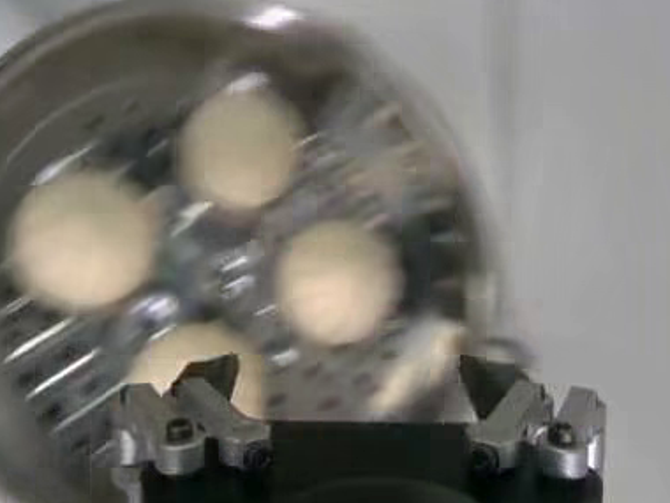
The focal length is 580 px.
distance between the surface at <503, 337> and the surface at <489, 82> ... 0.299 m
the surface at <323, 200> distance from viewpoint ... 0.382 m
the surface at <577, 11> camera distance ... 0.651 m
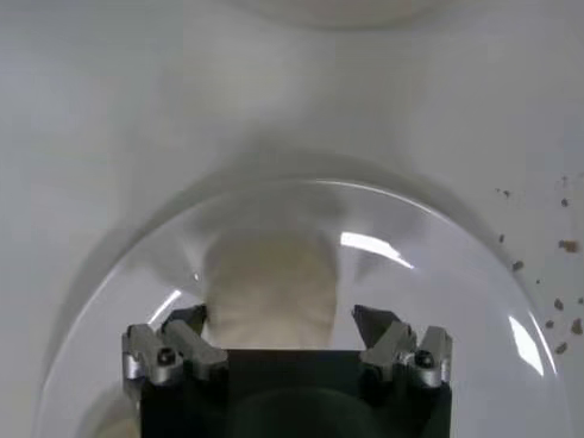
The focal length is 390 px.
distance between the surface at <490, 224> and the surface at <123, 198> ... 0.248 m
the surface at <528, 235> distance from viewpoint ... 0.283 m
the surface at <299, 208> camera distance ... 0.244 m
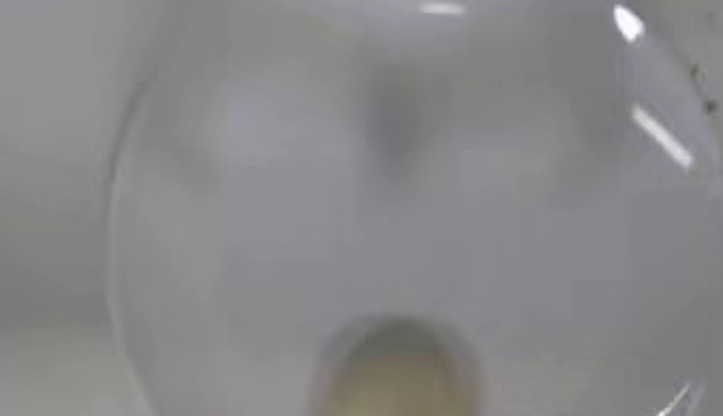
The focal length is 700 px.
distance between the surface at <428, 194> and the surface at <198, 37> ... 0.137 m
the surface at <198, 37> distance from viewpoint ... 0.349 m
the surface at <97, 342> camera distance ... 0.343 m
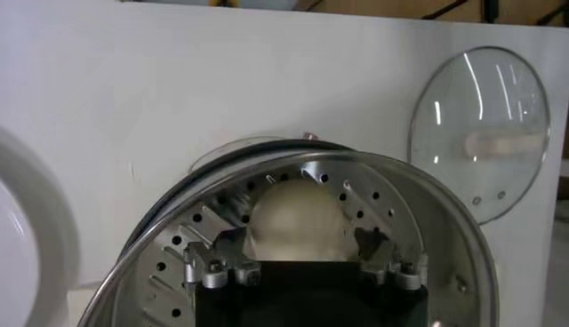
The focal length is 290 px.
distance between the surface at <421, 131> and the surface at <139, 133> ... 0.390 m
the surface at <462, 53> distance from viewpoint ... 0.443 m
the surface at <34, 127> camera distance ... 0.305 m
